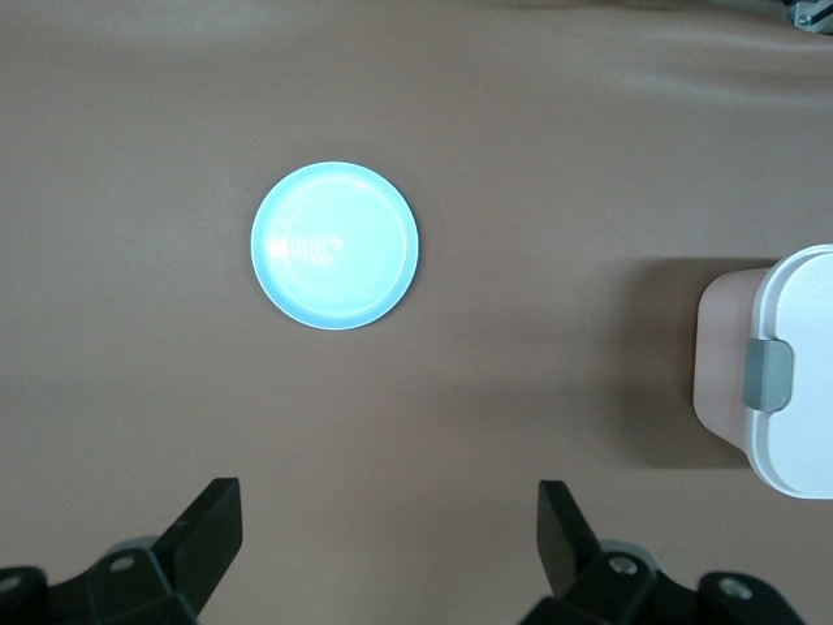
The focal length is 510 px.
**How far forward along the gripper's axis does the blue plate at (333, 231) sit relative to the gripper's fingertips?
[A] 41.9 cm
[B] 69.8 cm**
[A]

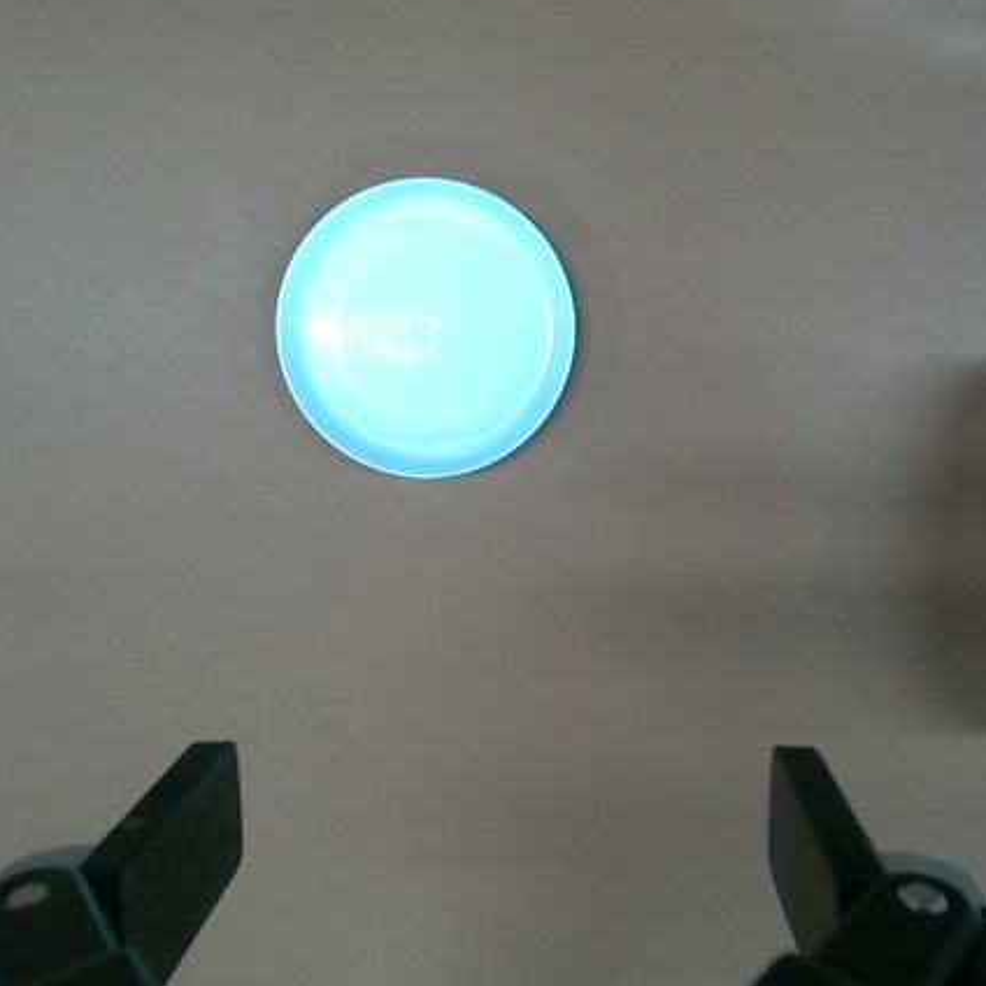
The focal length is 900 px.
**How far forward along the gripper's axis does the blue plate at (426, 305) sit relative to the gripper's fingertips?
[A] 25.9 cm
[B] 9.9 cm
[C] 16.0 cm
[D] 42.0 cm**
[D]

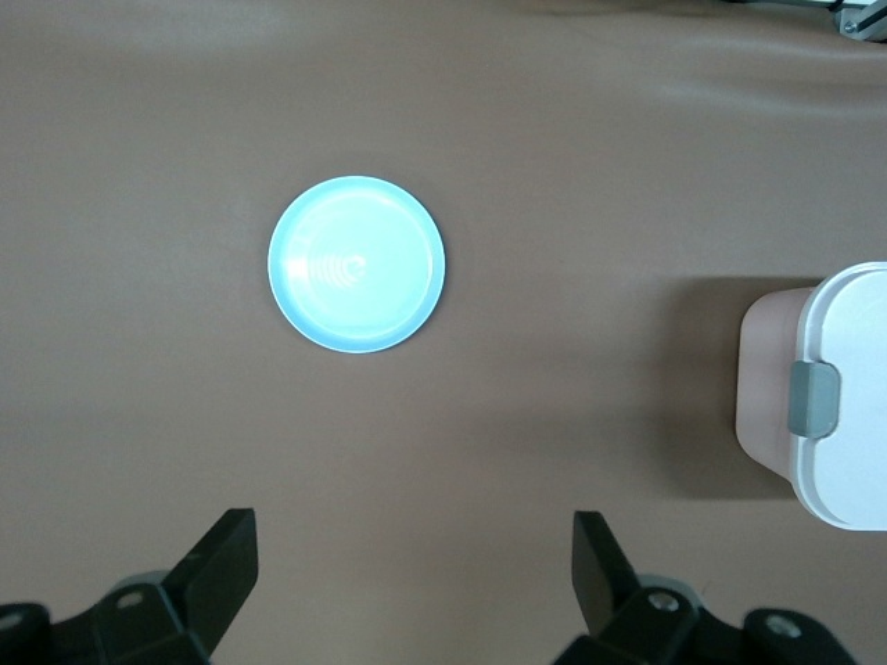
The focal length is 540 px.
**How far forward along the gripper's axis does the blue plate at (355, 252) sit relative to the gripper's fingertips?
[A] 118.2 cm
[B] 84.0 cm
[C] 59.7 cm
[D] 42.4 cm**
[D]

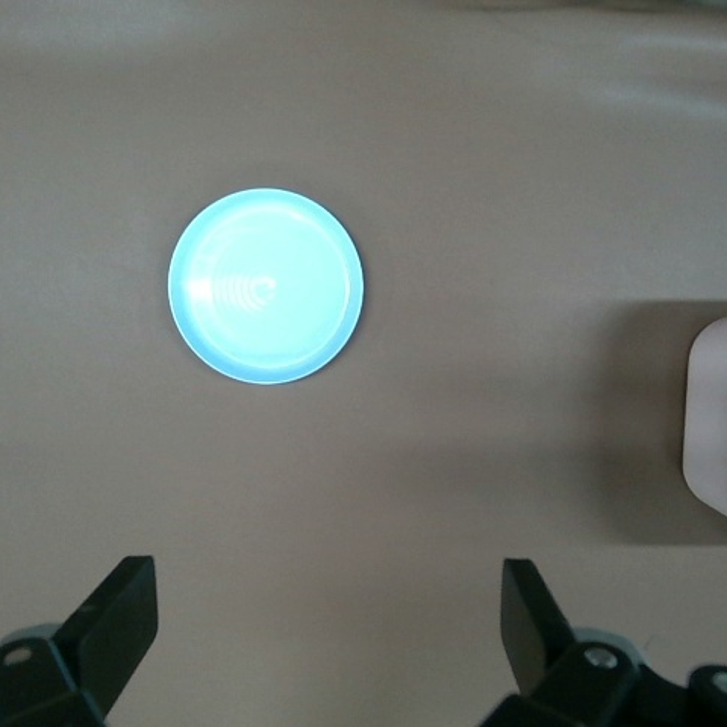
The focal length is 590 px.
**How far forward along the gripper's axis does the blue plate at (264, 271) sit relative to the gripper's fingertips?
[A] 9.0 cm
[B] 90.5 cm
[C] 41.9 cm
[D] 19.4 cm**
[C]

